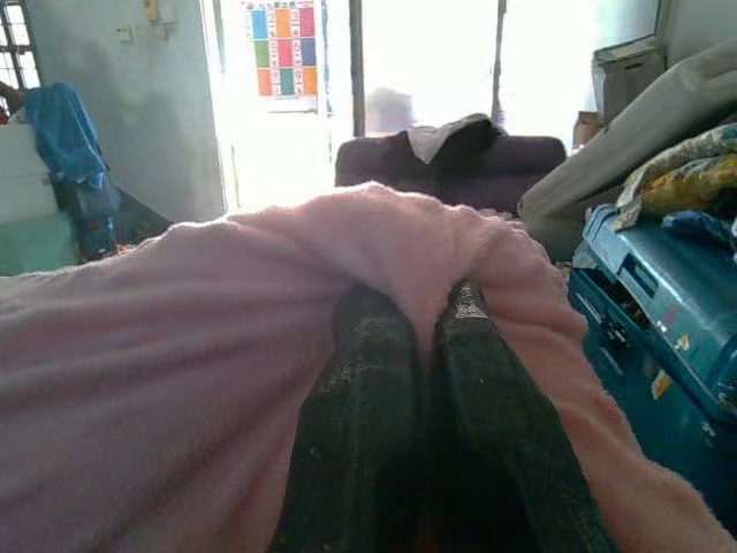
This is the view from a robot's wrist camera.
Depth estimate for the spot at pixel (699, 509), please. (Unit: cm) Answer: 7.9cm
What's the distance to the spot at pixel (59, 331) from the camera position, in cm? Answer: 10.1cm
Need depth of the spot at pixel (484, 273) from the camera. (Unit: cm) Answer: 10.5cm
Compute the depth of the spot at pixel (270, 312) in camera coordinates. (Unit: cm) Answer: 10.1cm
Is the spot at pixel (630, 217) nearer to the point the photo was taken from than the spot at pixel (235, 376)? Answer: No
